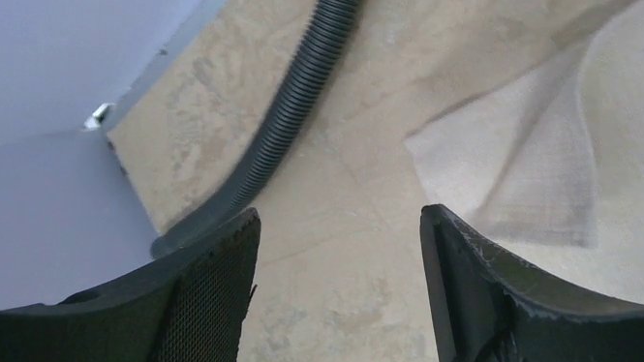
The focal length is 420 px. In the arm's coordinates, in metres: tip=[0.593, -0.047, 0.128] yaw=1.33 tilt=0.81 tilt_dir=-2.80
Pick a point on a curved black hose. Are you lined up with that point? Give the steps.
Curved black hose: at (321, 48)
Going straight down, the gripper lands at: (445, 158)
Offset right in the picture ≈ -0.067 m
Offset up in the picture ≈ 0.061 m
Picture right, in the arm's axes = (cos(yaw), sin(yaw)) = (cos(1.33), sin(1.33)) = (0.238, 0.971)
Picture up, in the arm's axes = (-sin(yaw), cos(yaw)) = (-0.971, 0.238)
Move = offset right × picture right + offset up × picture up = -0.067 × (0.238, 0.971) + 0.061 × (-0.971, 0.238) = (-0.075, -0.051) m
New position = tip + move = (0.593, -0.047) + (-0.075, -0.051) = (0.518, -0.098) m
Length of the move = √((-0.075)² + (-0.051)²) = 0.091 m
Lined up (within 0.02 m)? 0.091 ≥ 0.02, so no
